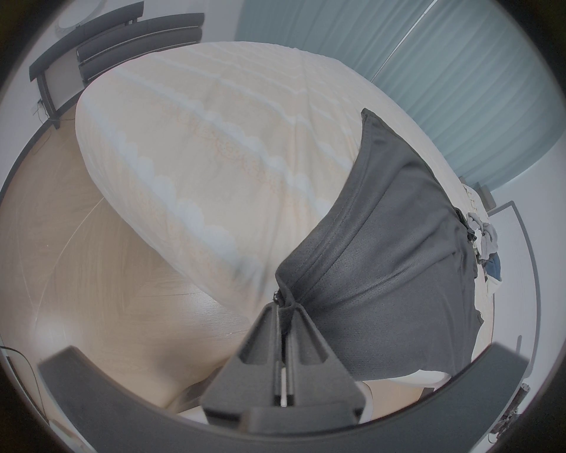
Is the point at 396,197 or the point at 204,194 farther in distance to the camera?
the point at 396,197

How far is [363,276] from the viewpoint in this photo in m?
0.116

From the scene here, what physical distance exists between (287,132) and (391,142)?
0.667 feet

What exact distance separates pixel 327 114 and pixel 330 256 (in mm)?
206

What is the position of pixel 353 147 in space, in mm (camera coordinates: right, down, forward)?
(94, -103, 177)

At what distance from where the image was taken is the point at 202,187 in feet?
0.311

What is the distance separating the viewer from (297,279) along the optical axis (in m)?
0.097

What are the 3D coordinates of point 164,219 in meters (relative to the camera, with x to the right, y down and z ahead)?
(-0.079, -0.005, 0.087)

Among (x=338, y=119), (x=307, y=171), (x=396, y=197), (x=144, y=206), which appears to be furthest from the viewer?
(x=338, y=119)

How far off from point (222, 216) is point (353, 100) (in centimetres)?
39.2

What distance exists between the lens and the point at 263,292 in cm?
9.7

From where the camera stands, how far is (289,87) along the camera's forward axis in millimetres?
191

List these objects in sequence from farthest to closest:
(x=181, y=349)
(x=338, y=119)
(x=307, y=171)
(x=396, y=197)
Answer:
(x=181, y=349) > (x=338, y=119) > (x=396, y=197) > (x=307, y=171)

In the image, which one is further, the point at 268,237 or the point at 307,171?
the point at 307,171

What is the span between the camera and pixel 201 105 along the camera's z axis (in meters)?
0.119

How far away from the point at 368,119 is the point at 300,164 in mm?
240

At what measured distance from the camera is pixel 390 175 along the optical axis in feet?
0.533

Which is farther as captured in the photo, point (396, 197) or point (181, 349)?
point (181, 349)

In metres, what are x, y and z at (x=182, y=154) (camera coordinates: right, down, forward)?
(-0.075, -0.054, 0.096)

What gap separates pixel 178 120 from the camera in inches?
4.11

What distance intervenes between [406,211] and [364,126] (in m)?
0.165

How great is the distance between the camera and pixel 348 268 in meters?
0.113

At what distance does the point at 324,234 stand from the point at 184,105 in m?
0.182
